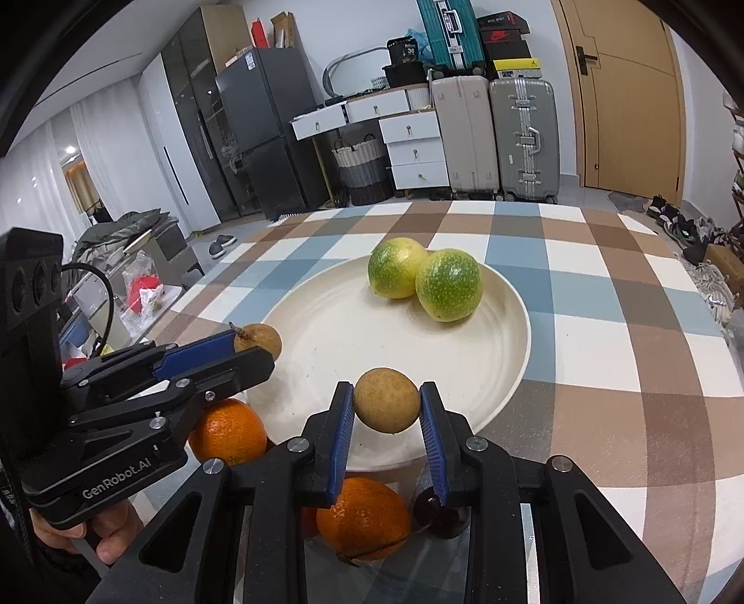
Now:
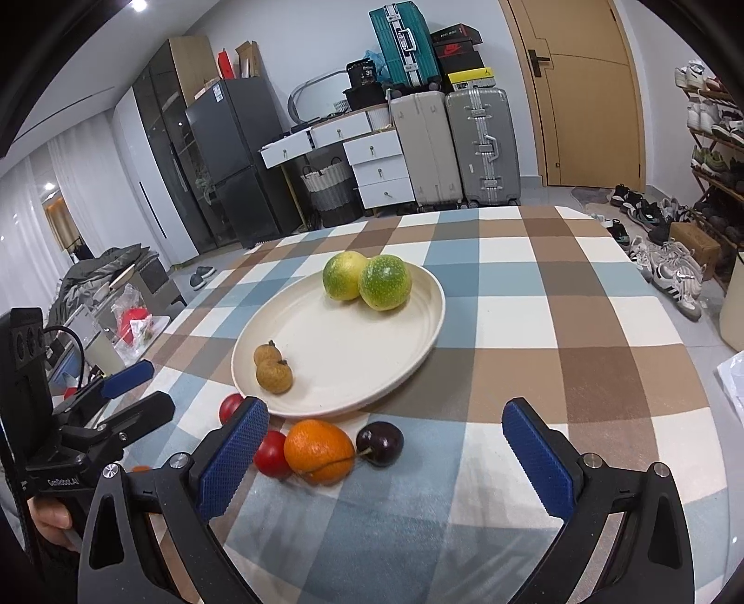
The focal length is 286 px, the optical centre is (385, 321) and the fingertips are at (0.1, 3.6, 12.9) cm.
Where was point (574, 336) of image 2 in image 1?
[656, 379]
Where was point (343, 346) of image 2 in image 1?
[391, 361]
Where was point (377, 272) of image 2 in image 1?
[443, 270]
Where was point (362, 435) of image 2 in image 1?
[421, 501]
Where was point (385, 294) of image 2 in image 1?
[452, 303]
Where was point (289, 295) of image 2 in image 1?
[323, 283]
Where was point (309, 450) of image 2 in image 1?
[353, 526]
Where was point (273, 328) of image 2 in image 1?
[300, 322]
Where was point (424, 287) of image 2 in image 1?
[495, 296]
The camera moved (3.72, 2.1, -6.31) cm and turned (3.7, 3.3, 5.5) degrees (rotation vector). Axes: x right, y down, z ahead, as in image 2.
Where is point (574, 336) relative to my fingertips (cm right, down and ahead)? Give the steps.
Same point in image 1: (656, 379)
Lens distortion: too large to triangulate
Depth by eye ≈ 21.5 cm
Right of the camera ≈ 16.9 cm
Down from the camera ≈ 1.4 cm
From the fingertips = (right, down, depth) − fingertips = (16.9, 1.4, 21.5) − (0.1, 3.6, 12.9) = (16.8, -2.2, 8.6) cm
Would the fingertips close on that exact spot? no
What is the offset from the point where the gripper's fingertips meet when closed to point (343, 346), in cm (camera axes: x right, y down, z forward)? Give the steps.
Same point in image 1: (391, 361)
Lens distortion: small
Without the rotation = (391, 361) rotated by (-3.7, -3.3, -5.5) degrees = (379, 380)
Disparity in x = 379 − 343 = 36 px
Pixels from centre = 379 − 385 = -6 px
Depth = (focal length × move right − pixels from centre × move ahead) ÷ disparity = (286 × 3.72 − (-6) × (-6.31)) ÷ 36 = (1063.92 − 37.86) ÷ 36 = 1026.06 ÷ 36 = 28.5 cm
Right of the camera = (x − centre x) × depth ÷ focal length = (343 − 385) × 28.5 ÷ 286 = -4.2 cm
Down from the camera = (y − centre y) × depth ÷ focal length = (346 − 321) × 28.5 ÷ 286 = 2.5 cm
From the fingertips = (right, down, depth) − fingertips = (-4.2, 2.5, 28.5) − (0.1, 3.6, 12.9) = (-4.3, -1.1, 15.6) cm
Would the fingertips close on that exact spot? no
